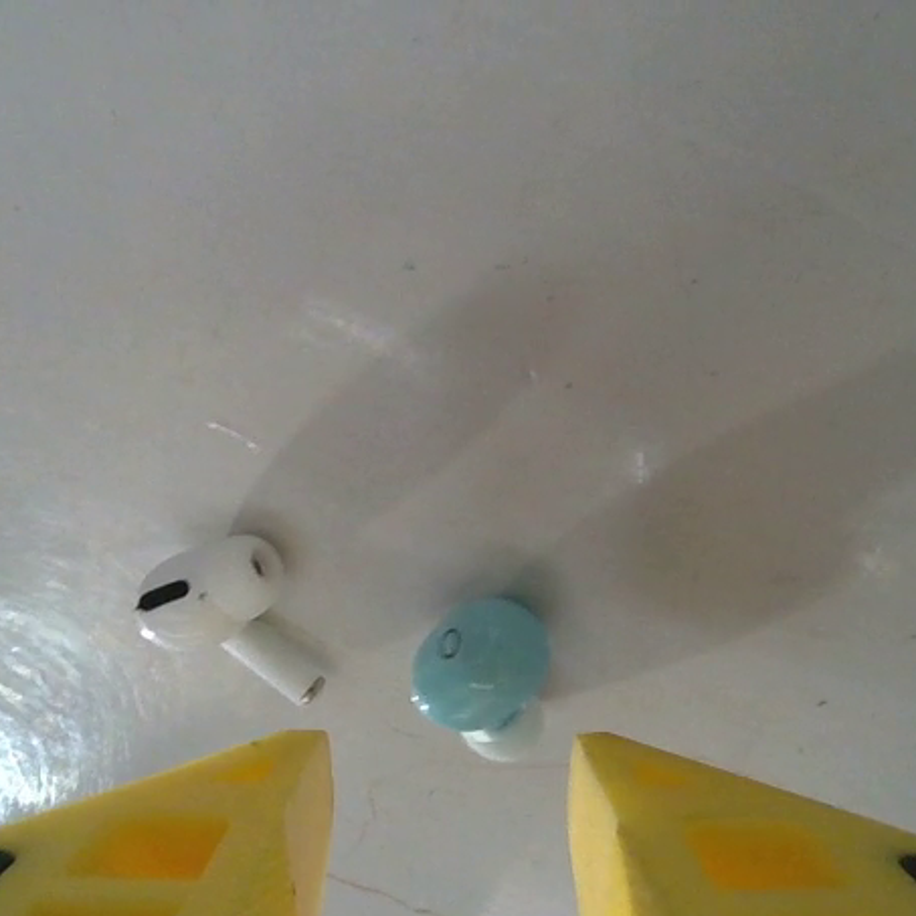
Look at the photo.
### Which horizontal direction in the frame leads the white earbud @ (x=211, y=587) to the loose teal earbud @ (x=480, y=662)?
Right

### Is the loose teal earbud @ (x=480, y=662) slimmer than 0.31 in? (yes/no)
No

